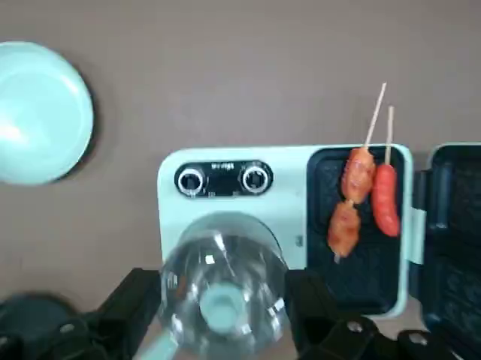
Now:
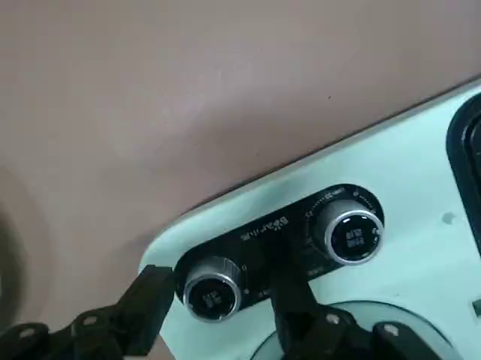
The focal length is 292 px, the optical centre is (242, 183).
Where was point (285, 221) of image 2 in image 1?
[232, 166]
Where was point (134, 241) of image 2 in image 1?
[158, 155]
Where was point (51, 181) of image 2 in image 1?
[133, 110]
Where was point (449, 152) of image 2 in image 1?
[307, 166]
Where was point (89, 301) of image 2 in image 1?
[121, 176]
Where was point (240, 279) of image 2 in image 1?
[203, 183]
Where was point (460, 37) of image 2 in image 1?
[339, 126]
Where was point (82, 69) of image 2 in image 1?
[172, 68]
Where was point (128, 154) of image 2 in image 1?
[175, 114]
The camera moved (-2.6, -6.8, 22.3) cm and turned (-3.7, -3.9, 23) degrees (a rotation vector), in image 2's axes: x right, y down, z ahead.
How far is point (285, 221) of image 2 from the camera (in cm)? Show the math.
Same point in image 1: (232, 166)
Lens distortion: small
Corrected for the turn = (232, 166) rotated by (3.7, 3.9, -23) degrees = (242, 149)
Disparity in y = 149 - 221 = -72 px
Pixels from centre = 149 - 183 = -34 px
Depth = (focal length × move down - pixels from centre × move ahead) / disparity = (292 × (-6.8) - (-34) × 22.3) / (-72) = (-1985.6 - (-758.2)) / (-72) = -1227.4 / (-72) = 17.0 cm
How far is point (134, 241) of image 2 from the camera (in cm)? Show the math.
Same point in image 1: (158, 155)
Lens distortion: small
Corrected for the turn = (158, 155) rotated by (3.7, 3.9, -23) degrees = (170, 168)
Disparity in y = 168 - 241 = -73 px
Pixels from centre = 168 - 183 = -15 px
Depth = (focal length × move down - pixels from centre × move ahead) / disparity = (292 × (-6.8) - (-15) × 22.3) / (-73) = (-1985.6 - (-334.5)) / (-73) = -1651.1 / (-73) = 22.6 cm
